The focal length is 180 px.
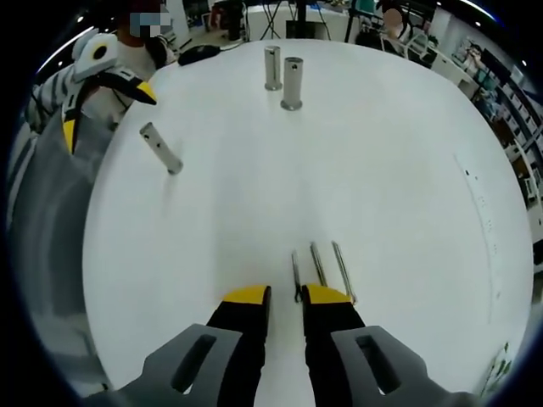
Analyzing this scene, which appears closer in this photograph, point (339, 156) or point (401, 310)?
point (401, 310)

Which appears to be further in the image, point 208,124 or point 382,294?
point 208,124

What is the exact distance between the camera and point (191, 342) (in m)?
0.05

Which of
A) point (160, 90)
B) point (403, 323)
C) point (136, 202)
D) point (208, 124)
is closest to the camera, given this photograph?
point (403, 323)

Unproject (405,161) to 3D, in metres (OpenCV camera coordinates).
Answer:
(0.144, -0.053, 0.166)

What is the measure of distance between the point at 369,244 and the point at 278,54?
0.766ft

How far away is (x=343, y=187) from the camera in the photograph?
15.3cm

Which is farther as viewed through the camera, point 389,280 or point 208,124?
point 208,124

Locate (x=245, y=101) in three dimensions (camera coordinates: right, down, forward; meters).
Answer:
(-0.045, -0.139, 0.203)

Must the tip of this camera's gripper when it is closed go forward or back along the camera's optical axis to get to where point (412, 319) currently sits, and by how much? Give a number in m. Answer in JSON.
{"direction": "back", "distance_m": 0.021}

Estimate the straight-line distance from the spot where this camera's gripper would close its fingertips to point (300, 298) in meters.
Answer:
0.01

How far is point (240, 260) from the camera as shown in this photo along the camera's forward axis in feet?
0.43

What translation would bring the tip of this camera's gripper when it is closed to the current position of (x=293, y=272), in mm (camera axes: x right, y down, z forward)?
(5, -13, 2)

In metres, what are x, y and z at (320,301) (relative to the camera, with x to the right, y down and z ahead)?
(0.021, 0.050, 0.085)

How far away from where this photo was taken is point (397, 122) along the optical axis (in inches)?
7.56

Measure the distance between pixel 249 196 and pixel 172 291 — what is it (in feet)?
0.35

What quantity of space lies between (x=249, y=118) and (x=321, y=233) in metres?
0.15

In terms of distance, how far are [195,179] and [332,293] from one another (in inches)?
5.94

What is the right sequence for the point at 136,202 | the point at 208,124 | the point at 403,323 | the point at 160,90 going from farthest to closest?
1. the point at 160,90
2. the point at 208,124
3. the point at 136,202
4. the point at 403,323

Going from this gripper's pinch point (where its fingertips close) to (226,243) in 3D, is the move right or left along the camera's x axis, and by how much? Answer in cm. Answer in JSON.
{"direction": "left", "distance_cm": 4.6}

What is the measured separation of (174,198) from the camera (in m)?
0.15

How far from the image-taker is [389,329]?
0.10 meters

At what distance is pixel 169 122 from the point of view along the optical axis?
0.646ft

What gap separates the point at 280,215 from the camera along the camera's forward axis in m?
0.14

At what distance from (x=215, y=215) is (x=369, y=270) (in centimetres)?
13.5

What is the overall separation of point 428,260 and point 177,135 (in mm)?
311

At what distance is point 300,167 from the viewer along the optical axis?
0.16 meters
